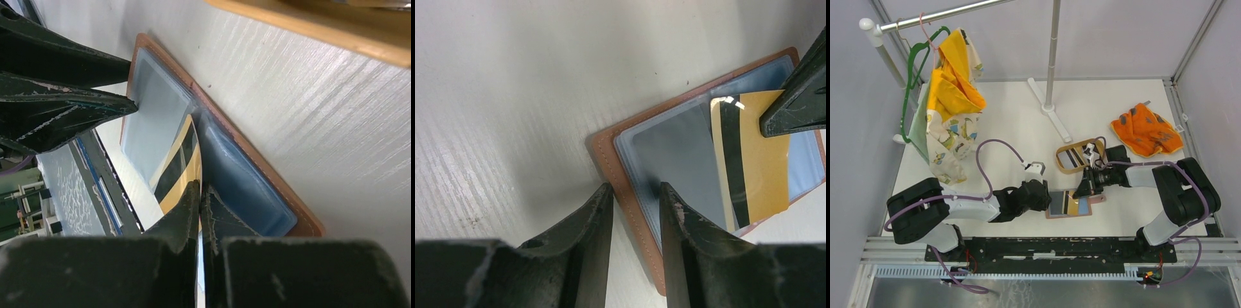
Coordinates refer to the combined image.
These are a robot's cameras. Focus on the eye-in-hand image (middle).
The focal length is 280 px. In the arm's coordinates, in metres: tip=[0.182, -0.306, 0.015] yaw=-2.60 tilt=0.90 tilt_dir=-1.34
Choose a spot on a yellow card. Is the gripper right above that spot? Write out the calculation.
Yellow card: pixel (764, 173)
Where the gripper would land: (635, 189)
Offset right in the picture ≈ 0.087 m
Offset up in the picture ≈ 0.005 m
Picture right, in the arm's axes = (cos(yaw), sin(yaw)) = (cos(-2.60), sin(-2.60)) = (-0.857, -0.516)
Picture up, in the arm's axes = (-sin(yaw), cos(yaw)) = (0.516, -0.857)
Move = offset right × picture right + offset up × picture up = 0.087 × (-0.857, -0.516) + 0.005 × (0.516, -0.857) = (-0.072, -0.049) m
New position = tip + move = (0.182, -0.306) + (-0.072, -0.049) = (0.110, -0.355) m
Distance to move = √((-0.072)² + (-0.049)²) = 0.087 m
Lined up (within 0.02 m)? 0.087 ≥ 0.02, so no
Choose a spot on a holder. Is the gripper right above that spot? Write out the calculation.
Holder: pixel (606, 151)
Where the gripper would land: (635, 189)
Offset right in the picture ≈ -0.016 m
Offset up in the picture ≈ 0.020 m
Picture right, in the arm's axes = (cos(yaw), sin(yaw)) = (cos(-2.60), sin(-2.60)) = (-0.857, -0.516)
Picture up, in the arm's axes = (-sin(yaw), cos(yaw)) = (0.516, -0.857)
Move = offset right × picture right + offset up × picture up = -0.016 × (-0.857, -0.516) + 0.020 × (0.516, -0.857) = (0.024, -0.009) m
New position = tip + move = (0.182, -0.306) + (0.024, -0.009) = (0.206, -0.315) m
Distance to move = √(0.024² + (-0.009)²) = 0.026 m
Lined up (within 0.02 m)? 0.026 ≥ 0.02, so no
